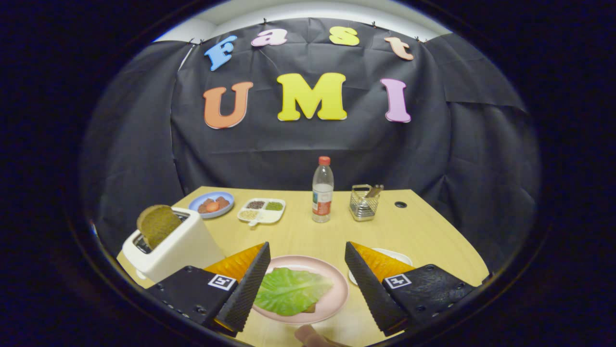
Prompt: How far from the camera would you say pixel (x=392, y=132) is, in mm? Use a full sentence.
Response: The distance between the lens and pixel (x=392, y=132) is 740 mm.

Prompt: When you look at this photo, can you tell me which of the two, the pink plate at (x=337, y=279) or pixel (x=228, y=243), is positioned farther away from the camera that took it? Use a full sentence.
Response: Between the pink plate at (x=337, y=279) and pixel (x=228, y=243), the more distant from the lens is pixel (x=228, y=243).

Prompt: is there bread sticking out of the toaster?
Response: yes, there is

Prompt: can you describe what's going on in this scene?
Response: two gripper jaws reach over a light wooden table with a pink plate holding a lettuce leaf. around it are a white toaster with bread, a blue plate of food, a sectioned white dish, a bottle with a red cap and a wire holder. behind the table, colorful letters spelling 'fast umi' hang on a black curtain.

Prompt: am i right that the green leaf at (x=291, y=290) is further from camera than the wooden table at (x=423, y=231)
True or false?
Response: false

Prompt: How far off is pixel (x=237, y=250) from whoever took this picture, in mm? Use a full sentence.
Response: From the viewpoint of this photo, pixel (x=237, y=250) is 332 mm away.

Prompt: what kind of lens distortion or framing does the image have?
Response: fisheye view with dark, rounded edges

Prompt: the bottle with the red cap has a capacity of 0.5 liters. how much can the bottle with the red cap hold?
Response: it can hold 0.5 liters.

